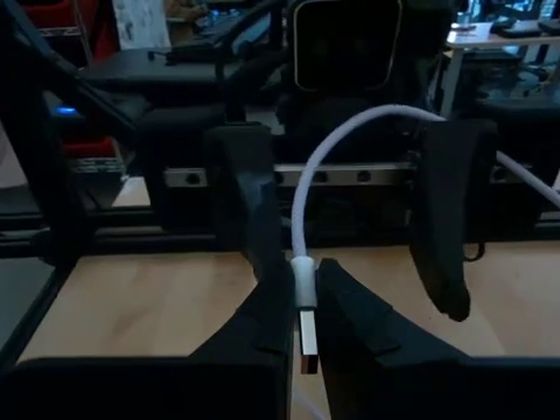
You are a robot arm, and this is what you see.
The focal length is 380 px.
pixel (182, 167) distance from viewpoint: 184 mm
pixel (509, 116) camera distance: 164 mm
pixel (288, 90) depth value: 194 mm
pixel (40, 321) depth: 358 mm
